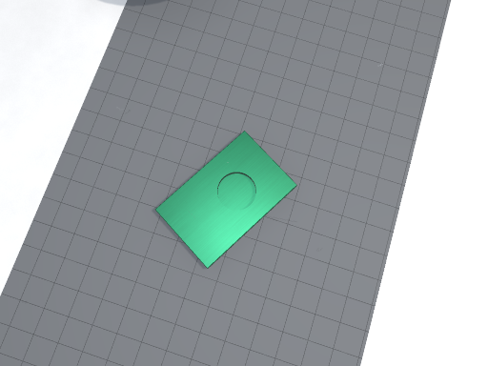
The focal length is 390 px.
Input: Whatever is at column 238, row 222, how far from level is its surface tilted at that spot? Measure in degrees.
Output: roughly 0 degrees
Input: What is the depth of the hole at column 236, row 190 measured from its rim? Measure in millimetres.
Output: roughly 5 mm
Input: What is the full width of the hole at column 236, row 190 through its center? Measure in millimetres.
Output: roughly 28 mm
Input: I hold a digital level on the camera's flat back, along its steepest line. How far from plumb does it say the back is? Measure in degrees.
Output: roughly 79 degrees
